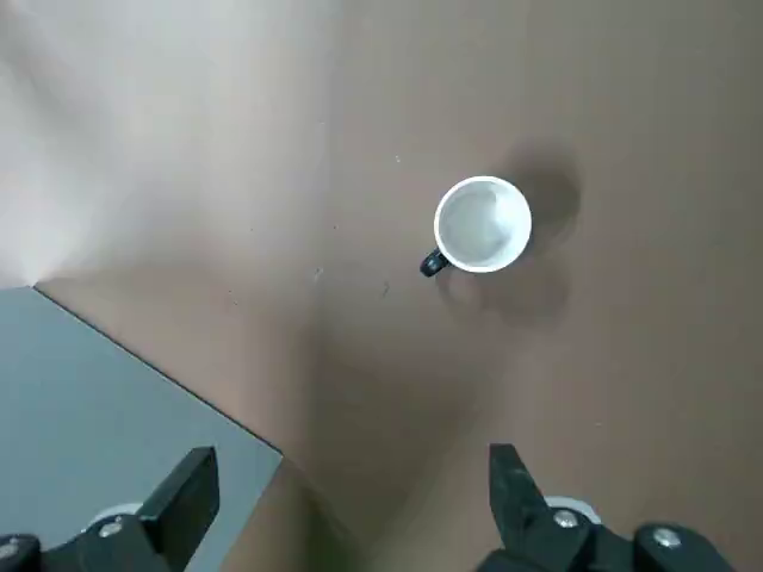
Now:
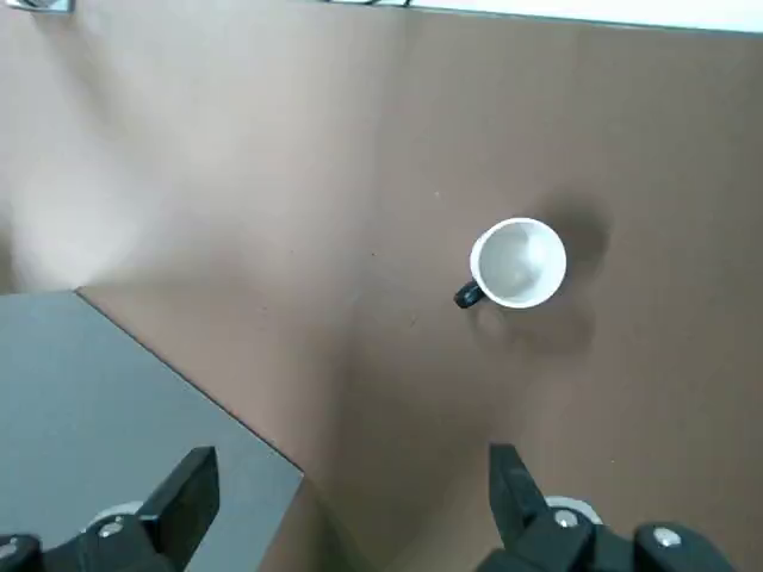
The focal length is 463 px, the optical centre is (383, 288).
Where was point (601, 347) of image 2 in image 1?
[578, 307]
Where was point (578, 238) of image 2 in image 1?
[546, 194]
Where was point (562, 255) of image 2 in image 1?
[527, 214]
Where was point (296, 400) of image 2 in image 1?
[269, 383]
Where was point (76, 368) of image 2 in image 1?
[31, 367]
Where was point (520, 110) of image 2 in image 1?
[477, 61]
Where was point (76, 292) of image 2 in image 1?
[35, 288]
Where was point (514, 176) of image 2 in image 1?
[475, 133]
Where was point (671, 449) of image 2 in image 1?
[656, 407]
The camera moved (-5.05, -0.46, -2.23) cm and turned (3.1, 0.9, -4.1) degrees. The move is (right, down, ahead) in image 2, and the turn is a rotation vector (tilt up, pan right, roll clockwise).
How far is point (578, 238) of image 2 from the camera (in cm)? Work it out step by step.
Same point in image 1: (546, 194)
Lens distortion: small
Corrected for the turn = (546, 194) rotated by (-3.1, -0.9, 4.1) degrees = (542, 232)
Shift in x = 542 - 578 = -36 px
Pixels from centre = 542 - 383 = 159 px
Depth = (focal length * move right - pixels from centre * move ahead) / shift = (463 * (-5.05) - 159 * (-2.23)) / (-36) = (-2338.15 - (-354.57)) / (-36) = -1983.58 / (-36) = 55.1 cm
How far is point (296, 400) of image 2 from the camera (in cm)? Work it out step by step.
Same point in image 1: (269, 383)
Lens distortion: small
Corrected for the turn = (269, 383) rotated by (-3.1, -0.9, 4.1) degrees = (252, 401)
Shift in x = 252 - 296 = -44 px
Pixels from centre = 252 - 383 = -131 px
Depth = (focal length * move right - pixels from centre * move ahead) / shift = (463 * (-5.05) - (-131) * (-2.23)) / (-44) = (-2338.15 - 292.13) / (-44) = -2630.28 / (-44) = 59.8 cm
